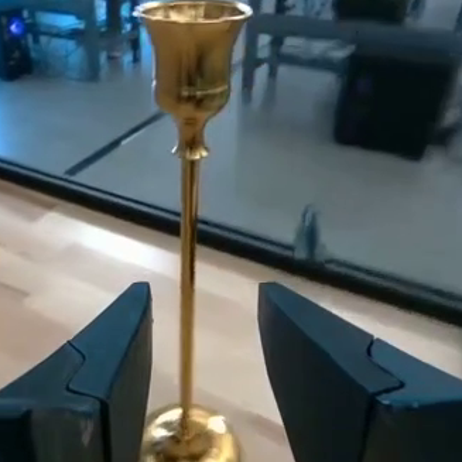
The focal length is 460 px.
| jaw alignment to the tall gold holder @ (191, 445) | Left by 0.00 m, down by 0.15 m. |
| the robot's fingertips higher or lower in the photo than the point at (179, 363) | Higher. |
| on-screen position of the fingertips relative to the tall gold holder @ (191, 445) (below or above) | Above. |
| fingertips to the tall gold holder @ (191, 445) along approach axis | 0.10 m. |
